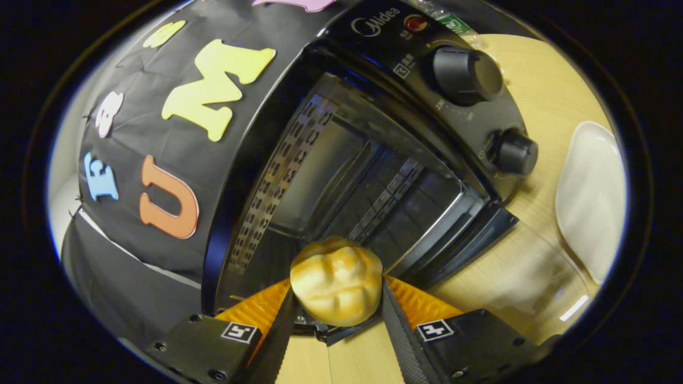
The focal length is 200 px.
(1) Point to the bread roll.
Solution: <336, 280>
